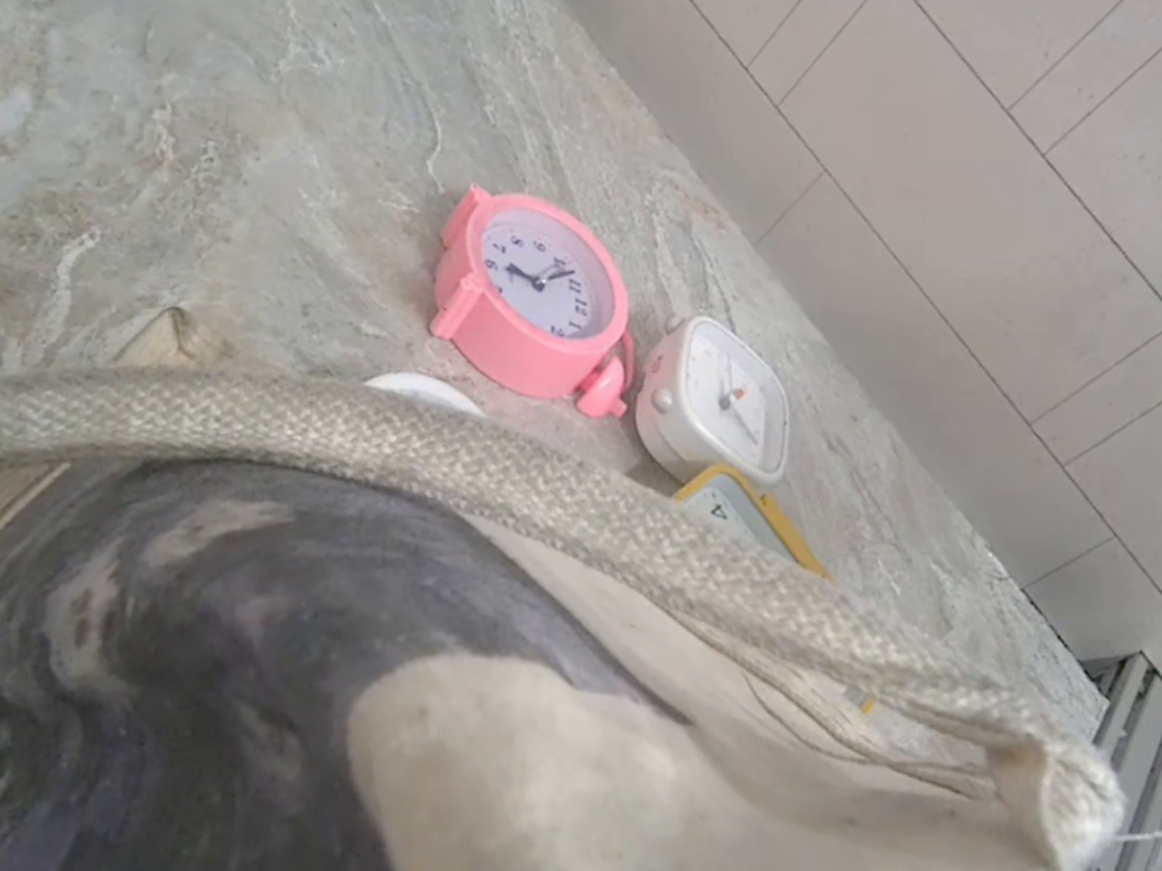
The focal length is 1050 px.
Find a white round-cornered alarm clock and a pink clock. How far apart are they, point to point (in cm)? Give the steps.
White round-cornered alarm clock: pixel (711, 409), depth ≈ 59.6 cm
Pink clock: pixel (533, 310), depth ≈ 56.7 cm
Gap in the image plane ≈ 11.0 cm
Depth gap = 59.6 − 56.7 = 2.9 cm
Distance = √(gap in the image plane² + depth gap²) = √(11.0² + 2.9²) = 11.4 cm
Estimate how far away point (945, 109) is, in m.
0.719
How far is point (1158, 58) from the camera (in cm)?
64.1
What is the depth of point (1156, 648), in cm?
76.9
